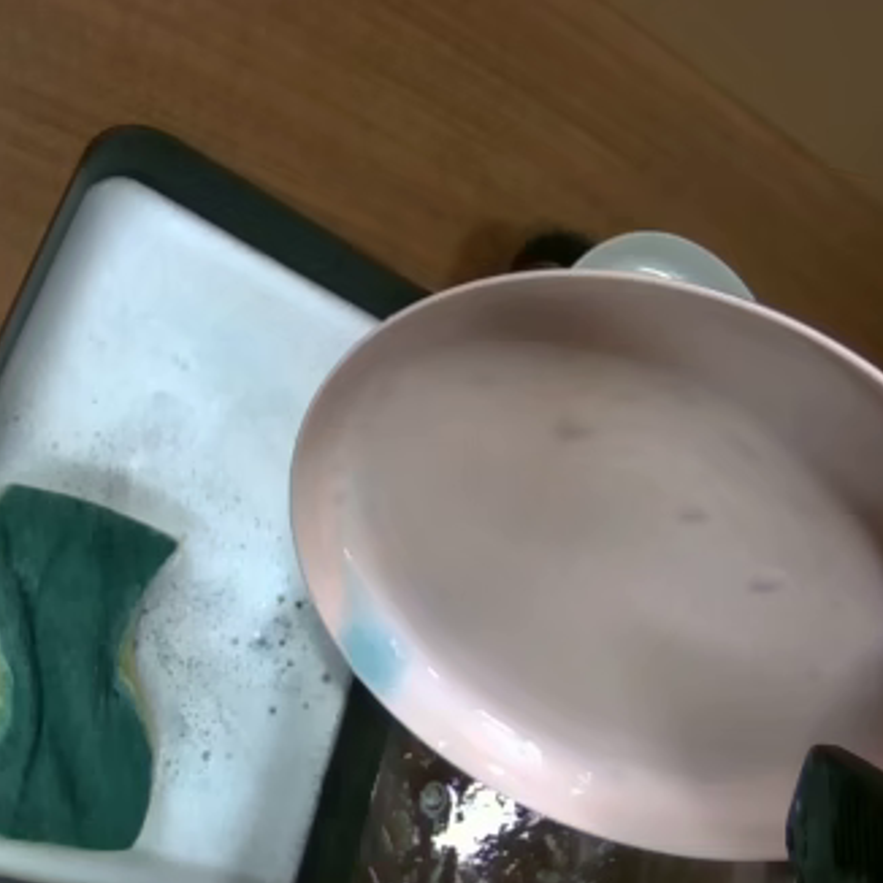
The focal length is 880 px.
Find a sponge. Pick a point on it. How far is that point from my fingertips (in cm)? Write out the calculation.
Where the fingertips would meet: at (346, 796), depth: about 9.5 cm
Sponge: at (63, 659), depth: about 29.5 cm
Ahead = object depth - fingertip depth = 29.5 - 9.5 = 20.0 cm
Right of the fingertips: about -9.7 cm
Down from the fingertips: about 2.5 cm
Distance = sqrt(ahead^2 + right^2 + down^2) = sqrt(20.0^2 + (-9.7)^2 + 2.5^2) = 22.4 cm
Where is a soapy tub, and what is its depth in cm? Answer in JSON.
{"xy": [163, 318], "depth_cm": 35.1}
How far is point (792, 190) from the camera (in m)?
0.59
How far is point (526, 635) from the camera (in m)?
0.27
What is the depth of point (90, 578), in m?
0.30
